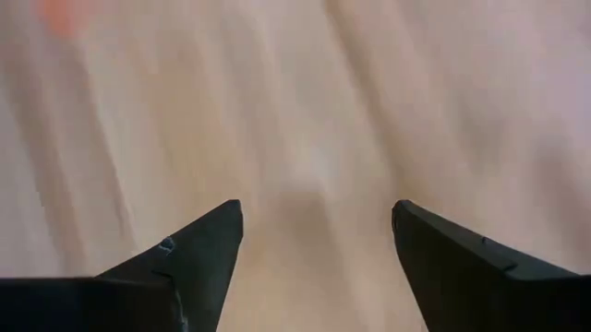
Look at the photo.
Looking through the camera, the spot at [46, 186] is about 0.231 m away.
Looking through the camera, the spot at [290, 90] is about 0.194 m away.
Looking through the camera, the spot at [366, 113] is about 0.183 m away.
